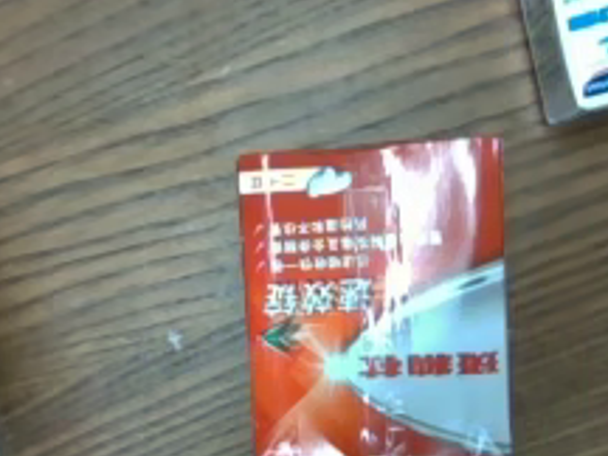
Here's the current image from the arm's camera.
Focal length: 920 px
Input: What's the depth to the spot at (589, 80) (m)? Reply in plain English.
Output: The camera's distance to the spot at (589, 80) comes out to 0.234 metres.
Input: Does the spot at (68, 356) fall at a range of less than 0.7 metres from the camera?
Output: yes
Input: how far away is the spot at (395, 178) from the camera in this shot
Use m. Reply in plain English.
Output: The camera's distance to the spot at (395, 178) comes out to 0.247 metres.
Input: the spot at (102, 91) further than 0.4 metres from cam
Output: no
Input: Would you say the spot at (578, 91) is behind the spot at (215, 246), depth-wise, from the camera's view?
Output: no
